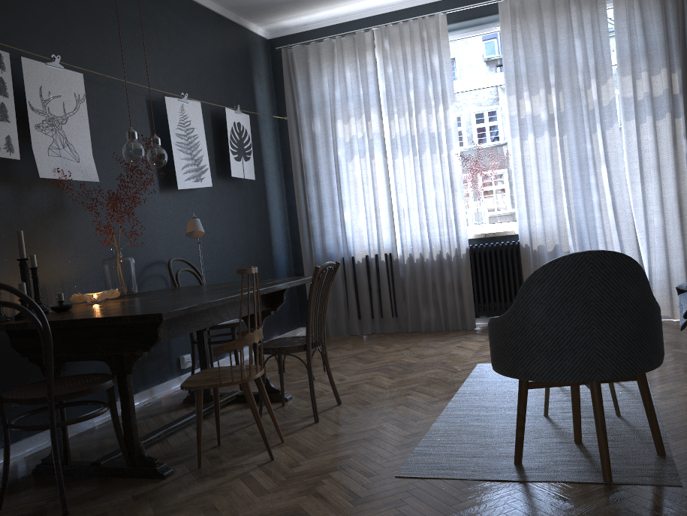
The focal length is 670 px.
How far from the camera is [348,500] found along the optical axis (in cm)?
239

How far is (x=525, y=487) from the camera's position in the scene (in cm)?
233

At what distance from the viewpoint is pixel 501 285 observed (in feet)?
19.0

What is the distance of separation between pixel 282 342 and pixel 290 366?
1.42 meters

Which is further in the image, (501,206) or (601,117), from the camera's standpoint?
(501,206)

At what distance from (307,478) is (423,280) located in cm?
354

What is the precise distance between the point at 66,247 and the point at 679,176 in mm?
4471

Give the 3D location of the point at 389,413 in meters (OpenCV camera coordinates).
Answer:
(0.24, 0.81, 3.47)

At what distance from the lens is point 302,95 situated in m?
6.29

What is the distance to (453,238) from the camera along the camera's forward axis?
587cm

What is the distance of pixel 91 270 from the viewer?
4.01 metres

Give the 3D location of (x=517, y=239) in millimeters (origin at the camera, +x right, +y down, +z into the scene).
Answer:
(1537, -165, 5866)

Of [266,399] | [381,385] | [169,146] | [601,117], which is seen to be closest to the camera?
[266,399]

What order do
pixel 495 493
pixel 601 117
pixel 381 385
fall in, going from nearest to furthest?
pixel 495 493
pixel 381 385
pixel 601 117

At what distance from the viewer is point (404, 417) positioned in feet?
11.0

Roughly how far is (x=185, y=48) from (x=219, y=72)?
0.49 m

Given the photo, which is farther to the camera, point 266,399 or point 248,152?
point 248,152

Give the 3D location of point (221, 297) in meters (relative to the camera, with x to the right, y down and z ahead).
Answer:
(-0.57, 0.18, 3.09)

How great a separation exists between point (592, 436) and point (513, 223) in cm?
348

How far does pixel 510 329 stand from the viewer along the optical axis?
8.00ft

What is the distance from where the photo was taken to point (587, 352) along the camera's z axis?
7.51ft

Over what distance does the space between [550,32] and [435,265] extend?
7.11 ft

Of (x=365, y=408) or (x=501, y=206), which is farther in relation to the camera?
(x=501, y=206)
